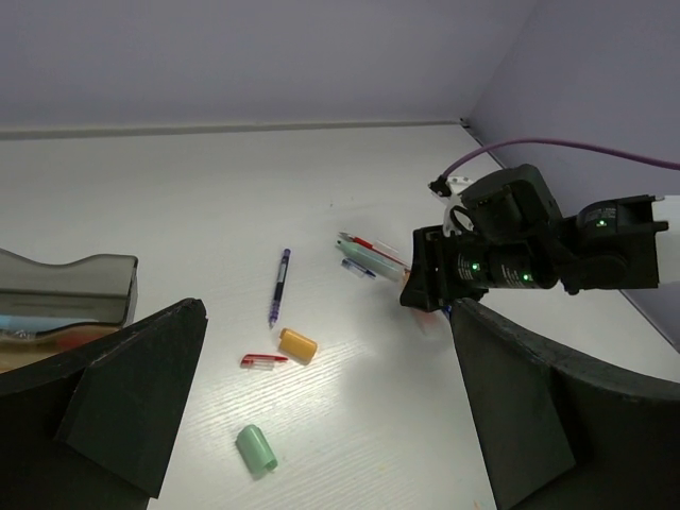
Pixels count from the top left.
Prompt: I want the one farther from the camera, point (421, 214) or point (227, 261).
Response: Measured from the camera, the farther of point (421, 214) and point (227, 261) is point (421, 214).

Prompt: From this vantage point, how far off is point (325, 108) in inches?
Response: Point (325, 108) lies at roughly 31.3 in from the camera.

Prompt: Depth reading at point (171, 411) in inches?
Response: Measured from the camera, point (171, 411) is 4.8 in away.

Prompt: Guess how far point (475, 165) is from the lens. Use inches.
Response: The camera depth at point (475, 165) is 34.2 in.

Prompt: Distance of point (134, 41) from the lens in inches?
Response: The photo places point (134, 41) at a depth of 21.7 in.

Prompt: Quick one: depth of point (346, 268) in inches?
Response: Seen from the camera, point (346, 268) lies at a depth of 22.8 in.

